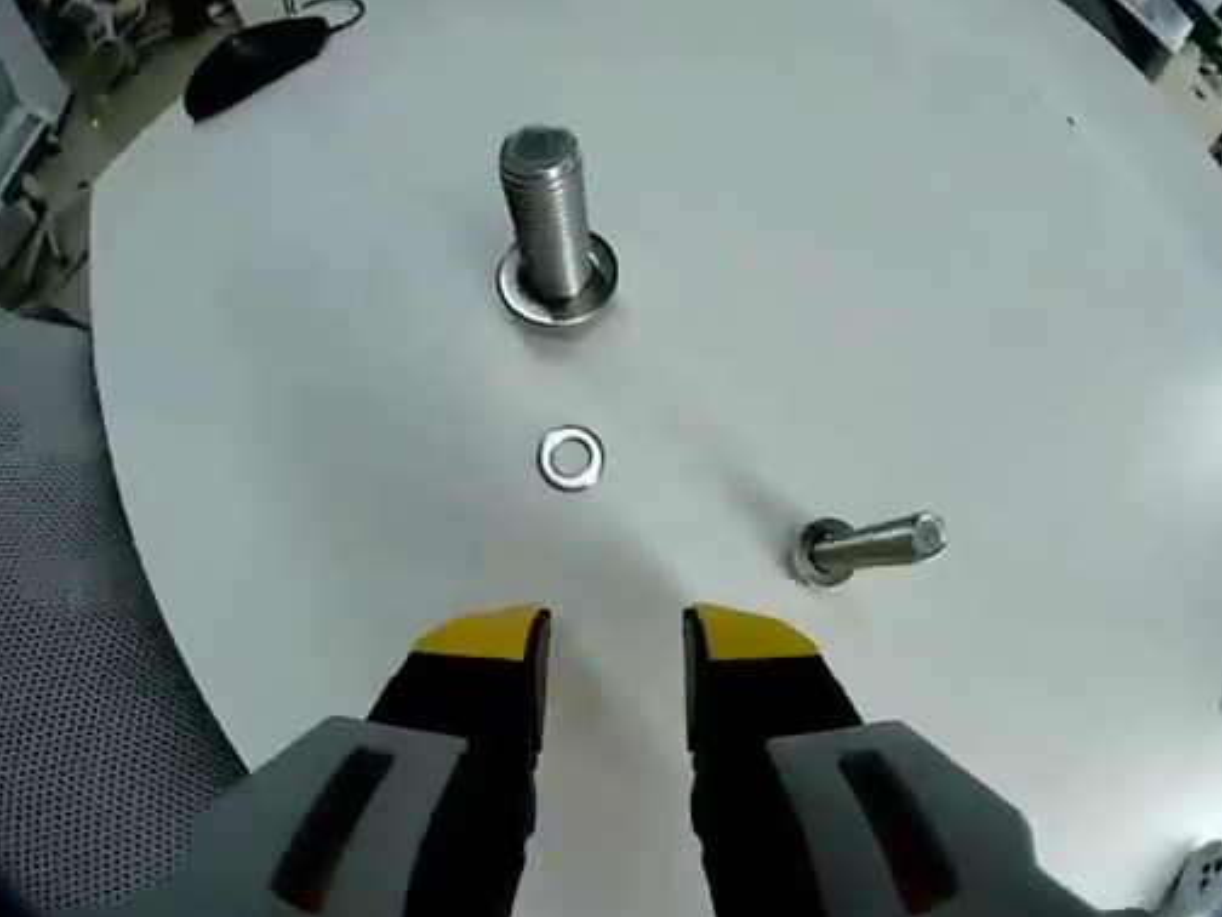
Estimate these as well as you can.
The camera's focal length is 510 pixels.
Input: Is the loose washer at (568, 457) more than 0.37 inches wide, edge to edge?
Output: Yep
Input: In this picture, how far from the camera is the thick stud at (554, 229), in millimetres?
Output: Roughly 122 millimetres.
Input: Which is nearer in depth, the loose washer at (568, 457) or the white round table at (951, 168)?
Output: Should be the loose washer.
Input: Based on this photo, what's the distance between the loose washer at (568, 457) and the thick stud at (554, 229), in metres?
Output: Looks like 0.06 metres.
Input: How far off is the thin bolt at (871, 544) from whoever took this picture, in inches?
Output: About 4 inches from the camera.
